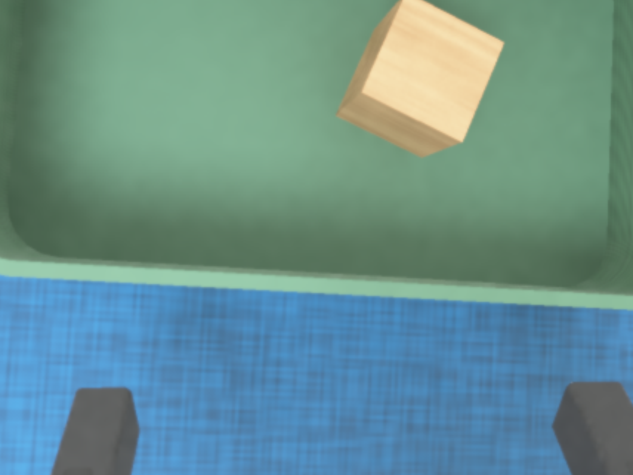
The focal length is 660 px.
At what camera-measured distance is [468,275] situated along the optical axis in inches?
7.87

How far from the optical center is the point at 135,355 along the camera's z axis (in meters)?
0.18

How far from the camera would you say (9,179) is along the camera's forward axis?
6.85 inches

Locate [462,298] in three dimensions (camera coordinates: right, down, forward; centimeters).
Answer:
(3.1, 1.3, 14.5)

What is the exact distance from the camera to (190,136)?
0.604 ft

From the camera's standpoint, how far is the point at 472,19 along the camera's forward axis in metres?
0.20

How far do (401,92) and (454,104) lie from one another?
14 mm

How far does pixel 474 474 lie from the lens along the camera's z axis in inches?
7.96

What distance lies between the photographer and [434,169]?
19.8 cm

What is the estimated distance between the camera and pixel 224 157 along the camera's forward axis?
186 millimetres

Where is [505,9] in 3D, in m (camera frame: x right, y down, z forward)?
(0.058, -0.070, 0.204)
